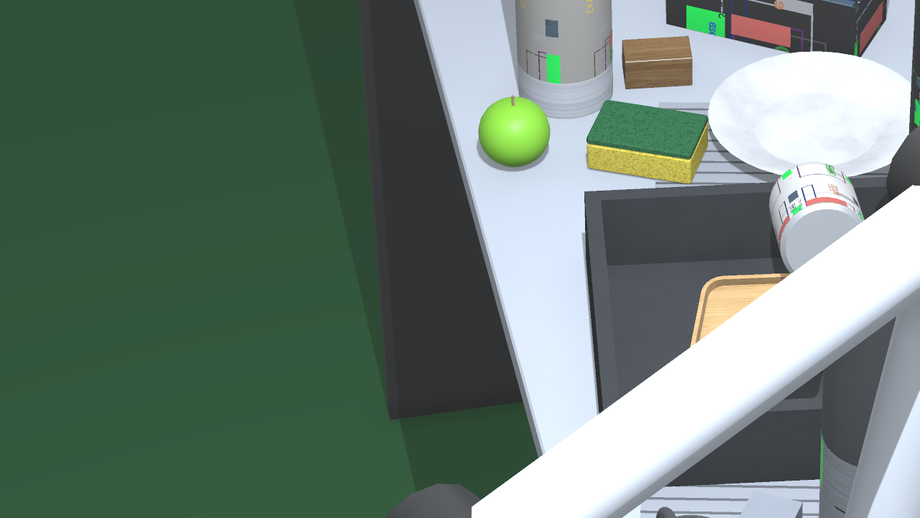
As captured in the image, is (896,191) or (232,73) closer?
(896,191)

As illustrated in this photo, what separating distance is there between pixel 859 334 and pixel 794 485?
546 mm

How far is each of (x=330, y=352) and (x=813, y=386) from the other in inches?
63.40

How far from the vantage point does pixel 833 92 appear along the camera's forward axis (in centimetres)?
324.3

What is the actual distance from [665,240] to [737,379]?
0.773m

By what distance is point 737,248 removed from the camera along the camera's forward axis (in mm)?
3050

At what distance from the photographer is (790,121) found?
321.1cm

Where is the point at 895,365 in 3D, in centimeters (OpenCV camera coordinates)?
(29.6, 7.2, 238.8)

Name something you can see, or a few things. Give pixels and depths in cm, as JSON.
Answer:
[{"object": "plate", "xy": [812, 112], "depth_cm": 322.1}, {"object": "sponge", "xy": [647, 142], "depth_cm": 314.5}]

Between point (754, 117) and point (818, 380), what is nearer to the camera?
point (818, 380)

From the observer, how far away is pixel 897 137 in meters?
3.172

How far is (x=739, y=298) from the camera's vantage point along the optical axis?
2.945 m

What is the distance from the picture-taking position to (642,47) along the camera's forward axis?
3.269 metres

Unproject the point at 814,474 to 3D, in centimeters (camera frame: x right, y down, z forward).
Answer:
(28.6, 17.3, 283.1)

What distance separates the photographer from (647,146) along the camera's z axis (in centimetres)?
314.0

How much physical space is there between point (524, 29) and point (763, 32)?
25.0 centimetres

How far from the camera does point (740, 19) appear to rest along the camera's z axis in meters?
3.308
